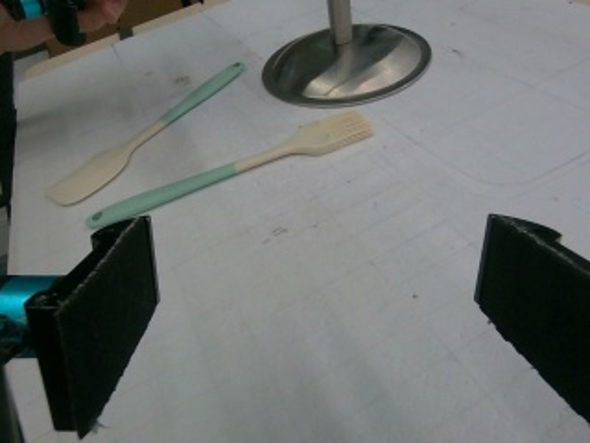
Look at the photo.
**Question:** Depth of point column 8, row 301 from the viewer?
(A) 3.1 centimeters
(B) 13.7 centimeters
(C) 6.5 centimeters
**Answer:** C

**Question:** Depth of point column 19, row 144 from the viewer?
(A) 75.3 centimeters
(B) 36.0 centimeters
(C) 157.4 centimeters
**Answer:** B

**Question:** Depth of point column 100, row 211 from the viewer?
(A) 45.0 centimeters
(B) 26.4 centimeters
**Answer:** B

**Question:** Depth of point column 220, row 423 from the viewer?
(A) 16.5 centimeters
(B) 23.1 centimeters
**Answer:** A

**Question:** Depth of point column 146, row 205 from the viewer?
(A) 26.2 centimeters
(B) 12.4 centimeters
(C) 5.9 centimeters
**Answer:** A

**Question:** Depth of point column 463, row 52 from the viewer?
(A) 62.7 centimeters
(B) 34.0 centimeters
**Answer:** B

